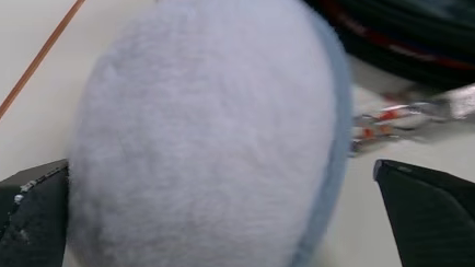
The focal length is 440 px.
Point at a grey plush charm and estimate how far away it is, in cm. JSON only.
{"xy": [203, 158], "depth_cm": 7.6}
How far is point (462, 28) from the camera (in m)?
0.12
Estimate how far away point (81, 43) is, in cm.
17.0
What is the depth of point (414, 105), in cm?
13.3
